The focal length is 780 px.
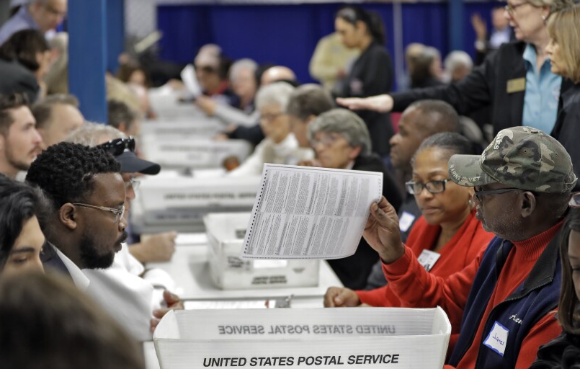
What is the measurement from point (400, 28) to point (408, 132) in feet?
36.6

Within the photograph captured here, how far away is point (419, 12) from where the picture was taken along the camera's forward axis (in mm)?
14074

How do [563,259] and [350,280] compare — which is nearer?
[563,259]

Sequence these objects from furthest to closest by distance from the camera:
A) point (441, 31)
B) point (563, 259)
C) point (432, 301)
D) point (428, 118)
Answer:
point (441, 31) > point (428, 118) > point (432, 301) > point (563, 259)

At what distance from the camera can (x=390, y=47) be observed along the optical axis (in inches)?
561

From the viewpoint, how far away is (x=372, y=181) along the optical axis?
1.97m

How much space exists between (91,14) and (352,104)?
1415 millimetres

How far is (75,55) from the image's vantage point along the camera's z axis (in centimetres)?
396

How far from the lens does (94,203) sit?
210 centimetres

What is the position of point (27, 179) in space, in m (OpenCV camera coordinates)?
(-0.71, -0.01, 2.12)

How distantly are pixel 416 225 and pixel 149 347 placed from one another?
1.11 m

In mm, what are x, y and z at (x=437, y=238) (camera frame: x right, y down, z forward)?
(516, 187, 2741)

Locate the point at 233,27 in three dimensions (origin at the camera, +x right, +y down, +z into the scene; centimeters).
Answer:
(-104, -288, 1437)

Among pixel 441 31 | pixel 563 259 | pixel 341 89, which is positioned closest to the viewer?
pixel 563 259

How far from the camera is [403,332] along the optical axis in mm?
1809

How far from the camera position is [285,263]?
9.40 feet

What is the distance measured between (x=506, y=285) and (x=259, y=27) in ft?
42.0

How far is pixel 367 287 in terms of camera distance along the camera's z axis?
10.2 ft

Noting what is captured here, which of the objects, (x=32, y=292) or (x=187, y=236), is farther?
(x=187, y=236)

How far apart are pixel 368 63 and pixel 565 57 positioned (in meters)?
3.22

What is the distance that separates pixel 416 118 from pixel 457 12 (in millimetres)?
7050

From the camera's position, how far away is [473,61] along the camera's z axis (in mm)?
13263

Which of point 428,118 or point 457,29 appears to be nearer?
point 428,118
